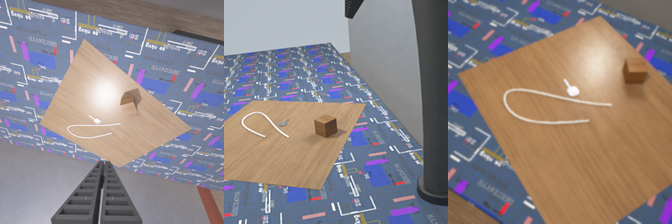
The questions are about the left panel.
Looking at this frame, how far are the fingertips from the key at pixel (96, 119)?
Answer:
0.374 m.
For alignment with the cube at pixel (128, 105), what lateral step should the arm take?
Answer:
Close to 0.057 m right.
How far must the jaws travel forward to reach the level of the cube at pixel (128, 105)?
Answer:
0.270 m forward.
